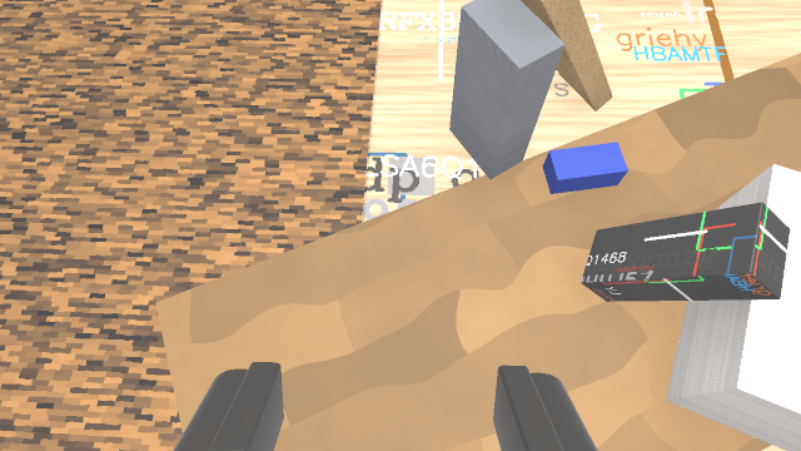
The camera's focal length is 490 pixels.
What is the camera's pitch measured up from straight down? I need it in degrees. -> 24
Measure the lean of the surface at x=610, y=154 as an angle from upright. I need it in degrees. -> 90
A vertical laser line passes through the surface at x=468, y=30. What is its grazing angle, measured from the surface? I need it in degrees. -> 0
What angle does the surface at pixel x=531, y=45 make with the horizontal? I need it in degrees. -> 0
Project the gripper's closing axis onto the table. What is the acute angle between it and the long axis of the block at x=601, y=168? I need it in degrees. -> 8
